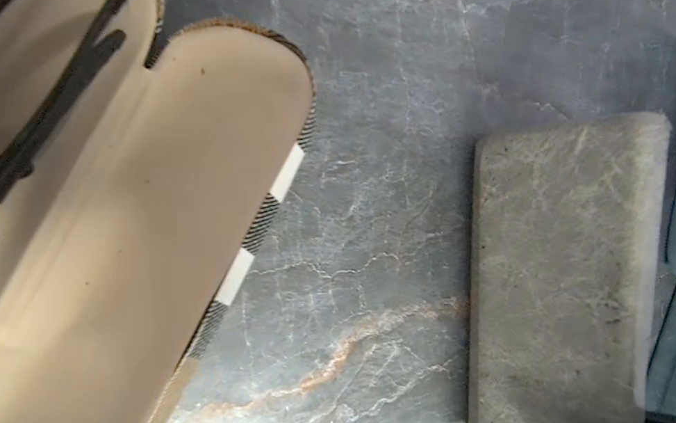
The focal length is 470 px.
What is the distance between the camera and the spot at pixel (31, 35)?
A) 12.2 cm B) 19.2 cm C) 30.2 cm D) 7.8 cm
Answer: A
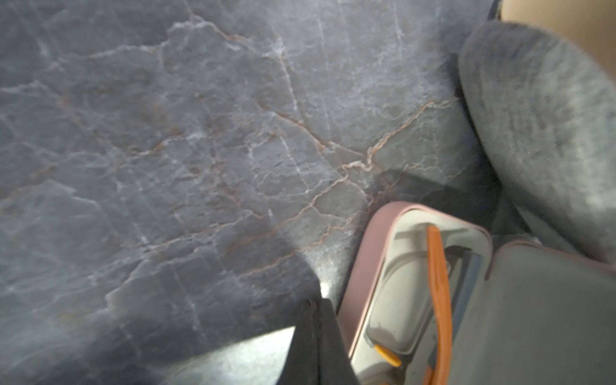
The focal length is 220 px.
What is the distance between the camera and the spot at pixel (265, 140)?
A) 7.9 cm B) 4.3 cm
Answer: A
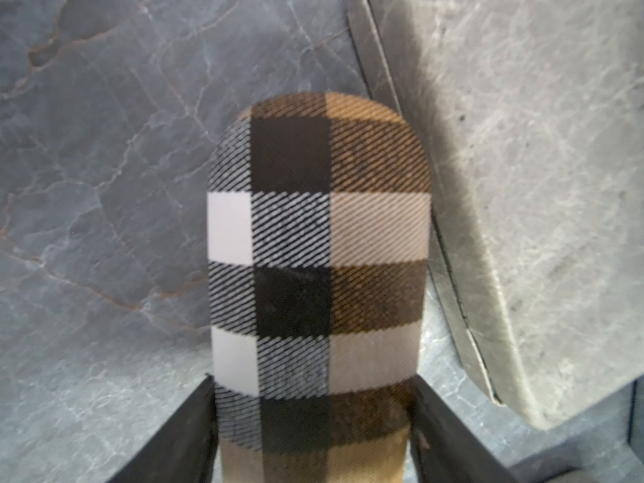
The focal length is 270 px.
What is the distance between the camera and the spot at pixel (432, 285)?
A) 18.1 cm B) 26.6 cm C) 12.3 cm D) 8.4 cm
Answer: C
